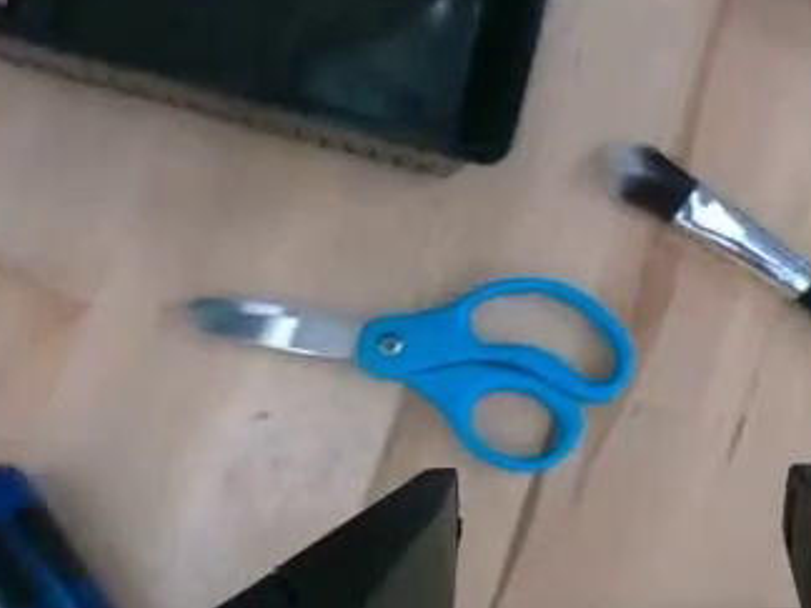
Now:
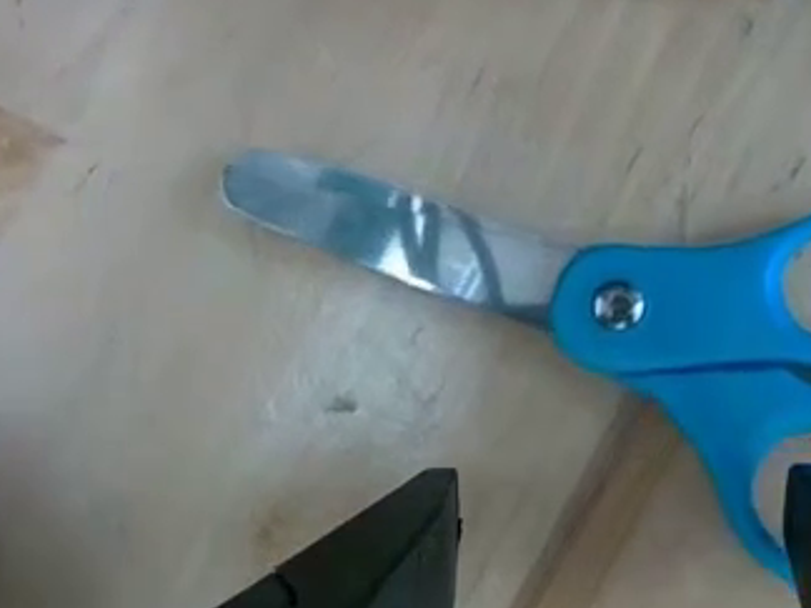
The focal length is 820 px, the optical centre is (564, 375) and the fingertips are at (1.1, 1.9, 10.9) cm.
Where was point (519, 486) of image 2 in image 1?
[356, 440]
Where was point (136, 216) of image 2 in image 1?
[138, 336]
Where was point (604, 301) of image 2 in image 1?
[382, 344]
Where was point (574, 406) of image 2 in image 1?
[377, 397]
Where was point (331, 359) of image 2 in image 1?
[251, 394]
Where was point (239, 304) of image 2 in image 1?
[198, 374]
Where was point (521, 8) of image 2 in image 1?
[325, 210]
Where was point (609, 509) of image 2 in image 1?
[402, 444]
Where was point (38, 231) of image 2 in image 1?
[87, 351]
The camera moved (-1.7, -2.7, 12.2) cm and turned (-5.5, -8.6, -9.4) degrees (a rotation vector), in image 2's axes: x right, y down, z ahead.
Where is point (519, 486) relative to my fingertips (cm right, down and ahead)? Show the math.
Match in image 1: (356, 440)
Lens distortion: small
Without the rotation = (356, 440) rotated by (5.5, 8.6, 9.4) degrees = (482, 337)
Shift in y = 337 − 486 = -149 px
Pixels from centre = 337 − 375 = -38 px
Depth = (focal length × move down − pixels from centre × move ahead) / shift = (820 × (-2.7) − (-38) × 12.2) / (-149) = (-2214 − (-463.6)) / (-149) = -1750.4 / (-149) = 11.7 cm
Right of the camera = (x − centre x) × depth / focal length = (519 − 564) × 11.7 / 820 = -0.6 cm
Down from the camera = (y − centre y) × depth / focal length = (486 − 375) × 11.7 / 820 = 1.6 cm
Offset = (right, down, depth) − fingertips = (-0.6, 1.6, 11.7) − (1.1, 1.9, 10.9) = (-1.7, -0.3, 0.8) cm
Between the fingers? maybe
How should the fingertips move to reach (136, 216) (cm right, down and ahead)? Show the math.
Match in image 1: (138, 336)
Lens distortion: small
Without the rotation = (138, 336) rotated by (5.5, 8.6, 9.4) degrees = (297, 205)
Shift in x = 297 − 136 = 161 px
Pixels from centre = 297 − 564 = -267 px
Depth = (focal length × move right − pixels from centre × move ahead) / shift = (820 × (-1.7) − (-267) × 12.2) / 161 = (-1394 − (-3257.4)) / 161 = 1863.4 / 161 = 11.6 cm
Right of the camera = (x − centre x) × depth / focal length = (136 − 564) × 11.6 / 820 = -6.1 cm
Down from the camera = (y − centre y) × depth / focal length = (216 − 375) × 11.6 / 820 = -2.2 cm
Offset = (right, down, depth) − fingertips = (-6.1, -2.2, 11.6) − (1.1, 1.9, 10.9) = (-7.2, -4.1, 0.7) cm
Between the fingers? no
